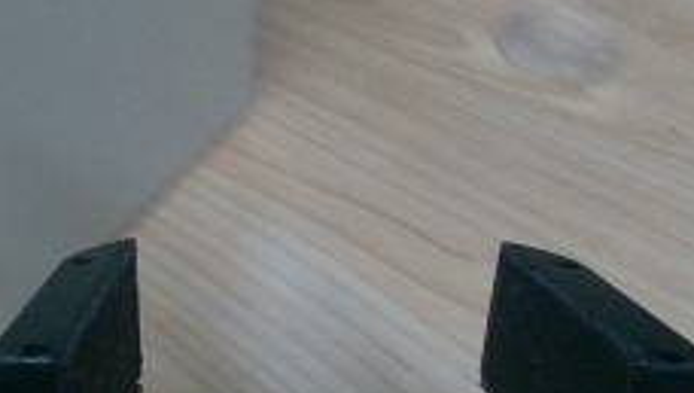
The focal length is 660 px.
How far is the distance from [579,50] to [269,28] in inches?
4.49

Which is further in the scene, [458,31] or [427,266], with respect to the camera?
[458,31]

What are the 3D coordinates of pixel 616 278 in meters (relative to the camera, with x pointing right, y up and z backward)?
(0.080, -0.025, -0.210)

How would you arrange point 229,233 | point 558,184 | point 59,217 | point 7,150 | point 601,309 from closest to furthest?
point 601,309
point 7,150
point 59,217
point 229,233
point 558,184

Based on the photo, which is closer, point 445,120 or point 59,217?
point 59,217

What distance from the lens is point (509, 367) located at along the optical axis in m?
0.096

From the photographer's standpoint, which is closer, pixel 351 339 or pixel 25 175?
pixel 25 175

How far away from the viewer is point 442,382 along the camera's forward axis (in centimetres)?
17.8

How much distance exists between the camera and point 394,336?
0.608 ft

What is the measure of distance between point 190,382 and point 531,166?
0.136 meters

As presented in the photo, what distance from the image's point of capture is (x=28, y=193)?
152 millimetres

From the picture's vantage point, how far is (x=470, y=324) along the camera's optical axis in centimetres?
19.1

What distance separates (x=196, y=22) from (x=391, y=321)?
101 millimetres

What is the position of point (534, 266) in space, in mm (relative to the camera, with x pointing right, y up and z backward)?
(25, -10, -94)

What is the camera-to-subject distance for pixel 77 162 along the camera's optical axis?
0.164 m

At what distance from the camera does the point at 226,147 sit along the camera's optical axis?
22.2 cm

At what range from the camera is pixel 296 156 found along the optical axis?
8.81 inches

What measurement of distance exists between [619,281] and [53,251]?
0.164 m

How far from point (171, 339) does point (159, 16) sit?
0.086 m

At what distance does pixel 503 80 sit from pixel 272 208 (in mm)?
108

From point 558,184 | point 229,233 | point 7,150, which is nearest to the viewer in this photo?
point 7,150

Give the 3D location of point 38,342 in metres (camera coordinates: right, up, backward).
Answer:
(-0.033, -0.015, -0.065)

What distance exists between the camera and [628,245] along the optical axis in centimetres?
21.9
